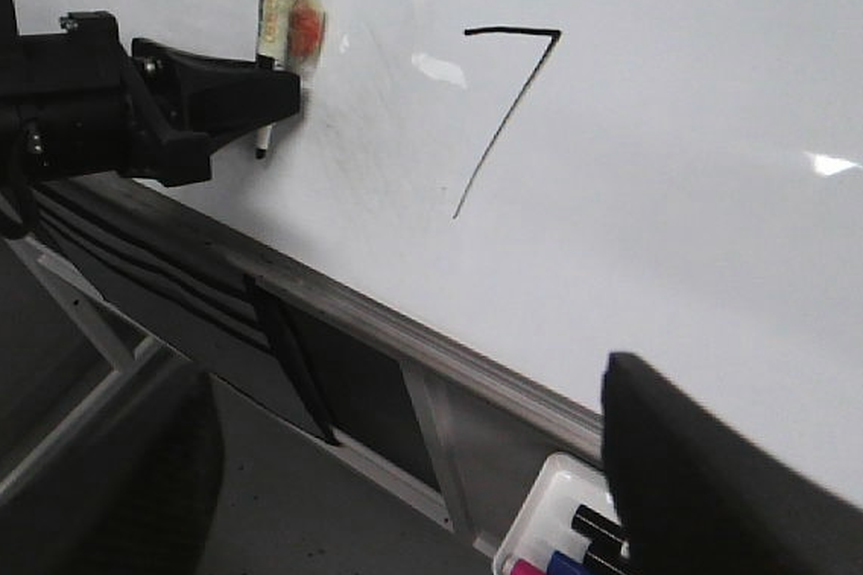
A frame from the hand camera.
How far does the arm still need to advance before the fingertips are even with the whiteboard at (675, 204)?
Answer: 17 cm.
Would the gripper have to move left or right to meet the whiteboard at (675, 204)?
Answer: Right.
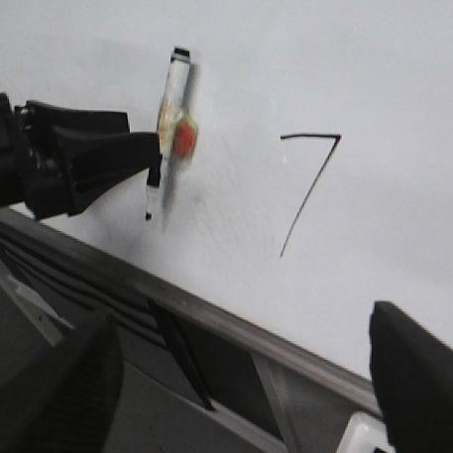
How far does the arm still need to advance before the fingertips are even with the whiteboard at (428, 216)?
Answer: 18 cm.
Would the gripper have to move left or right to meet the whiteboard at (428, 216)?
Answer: Right.
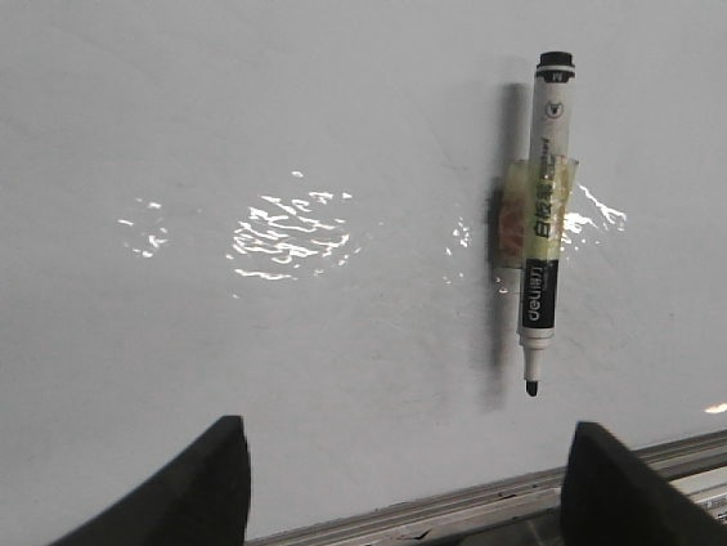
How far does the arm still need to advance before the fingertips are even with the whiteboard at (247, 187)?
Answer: 11 cm.
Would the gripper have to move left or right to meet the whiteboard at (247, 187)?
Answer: Left.
